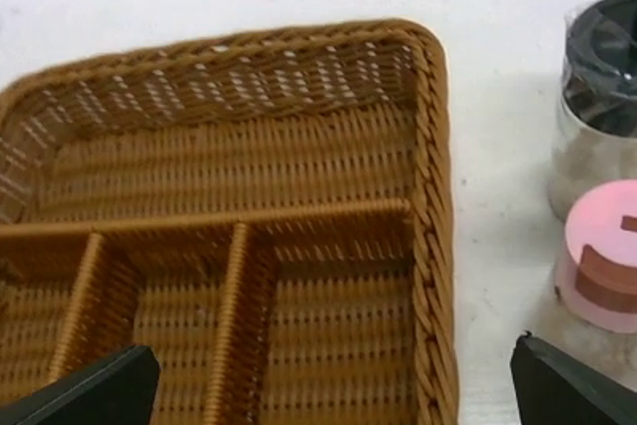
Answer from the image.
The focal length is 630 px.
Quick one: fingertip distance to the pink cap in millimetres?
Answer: 122 mm
